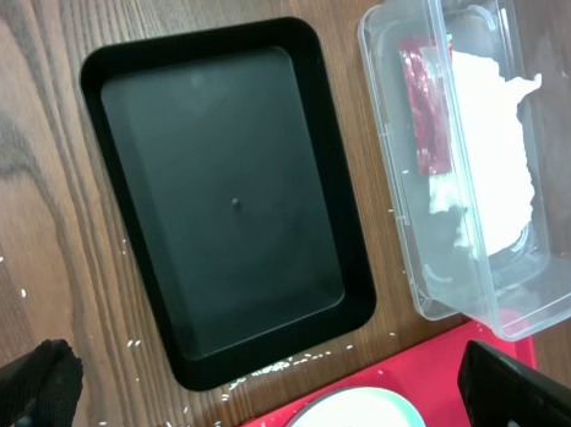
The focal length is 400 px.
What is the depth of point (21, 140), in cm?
29.9
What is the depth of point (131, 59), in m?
0.302
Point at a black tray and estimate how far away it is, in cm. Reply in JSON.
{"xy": [211, 108], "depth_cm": 34.2}
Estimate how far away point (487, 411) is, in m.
0.084
